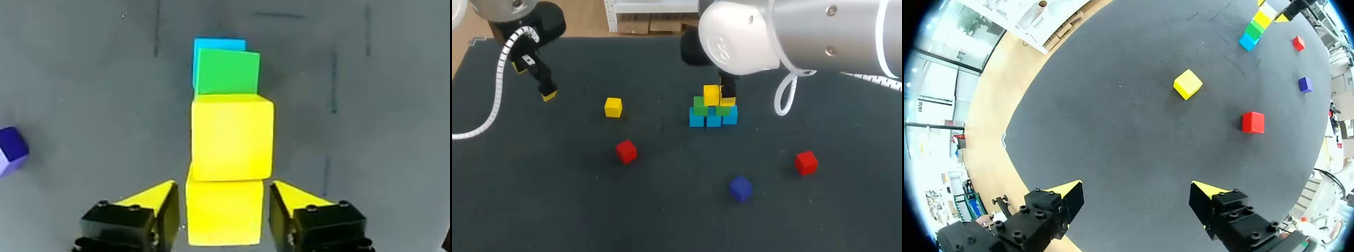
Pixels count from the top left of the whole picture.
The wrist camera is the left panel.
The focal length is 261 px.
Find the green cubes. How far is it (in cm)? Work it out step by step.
Position in the image: (228, 70)
Edges: (197, 70), (259, 74)
Span in pixels = sqrt((259 - 197)^2 + (74 - 70)^2) = 62 px
Actual span ≈ 2.8 cm
Depth = focal length * actual span / span in pixels = 261 * 2.8 / 62 = 11.8 cm
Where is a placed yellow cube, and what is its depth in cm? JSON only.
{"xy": [233, 133], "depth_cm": 8.9}
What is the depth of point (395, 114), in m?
0.185
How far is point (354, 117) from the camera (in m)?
0.183
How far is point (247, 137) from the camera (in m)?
0.090
